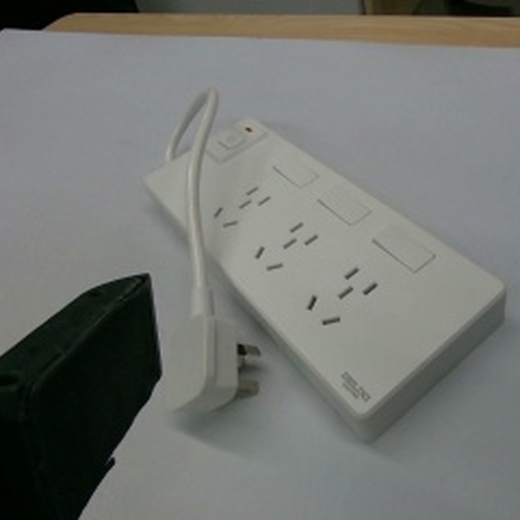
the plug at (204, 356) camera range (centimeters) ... 18.6
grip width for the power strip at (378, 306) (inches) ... 3.3
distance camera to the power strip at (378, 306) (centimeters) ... 20.4
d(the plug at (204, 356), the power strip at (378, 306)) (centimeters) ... 7.5
